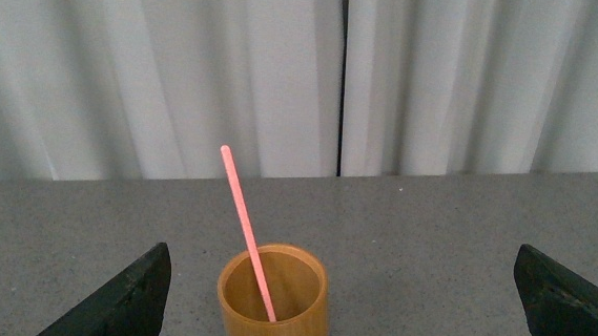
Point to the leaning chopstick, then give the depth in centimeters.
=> 246,229, 32.5 centimeters
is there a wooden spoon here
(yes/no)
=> no
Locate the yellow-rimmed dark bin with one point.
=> no yellow-rimmed dark bin in this image
